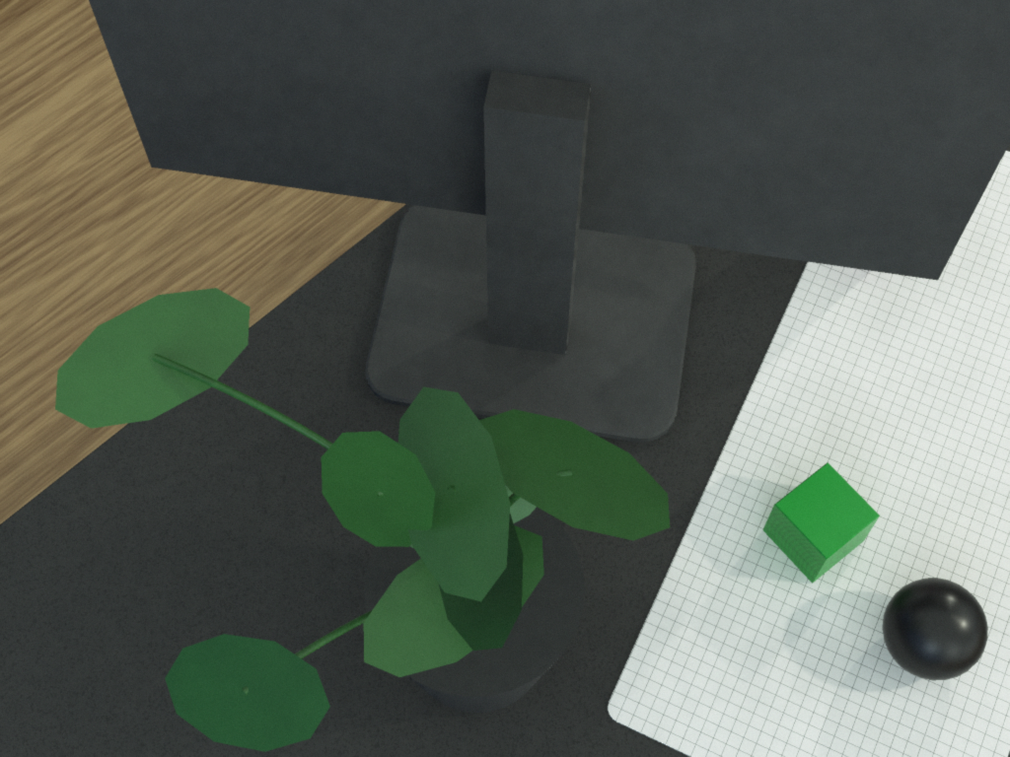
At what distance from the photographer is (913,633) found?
877 millimetres

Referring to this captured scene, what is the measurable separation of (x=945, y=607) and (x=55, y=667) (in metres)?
0.559

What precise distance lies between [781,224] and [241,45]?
0.336 m

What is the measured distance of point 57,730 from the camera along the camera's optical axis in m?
0.906

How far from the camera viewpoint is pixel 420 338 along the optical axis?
3.350 feet

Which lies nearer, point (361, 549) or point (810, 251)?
point (810, 251)

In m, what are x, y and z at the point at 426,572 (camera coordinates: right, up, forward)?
(-0.040, -0.098, 0.732)

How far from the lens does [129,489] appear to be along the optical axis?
98.0 cm

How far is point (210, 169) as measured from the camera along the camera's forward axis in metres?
0.928

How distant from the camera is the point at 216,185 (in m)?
1.876

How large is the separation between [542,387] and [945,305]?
0.301 metres

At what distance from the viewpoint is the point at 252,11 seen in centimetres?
78.2

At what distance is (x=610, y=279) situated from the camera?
1.043m

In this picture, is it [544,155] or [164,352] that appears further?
[544,155]

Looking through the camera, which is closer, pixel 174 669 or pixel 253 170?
pixel 174 669

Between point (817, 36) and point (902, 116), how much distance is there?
0.252 ft

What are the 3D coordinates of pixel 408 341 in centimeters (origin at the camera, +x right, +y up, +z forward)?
(-6.8, 2.6, 102.0)
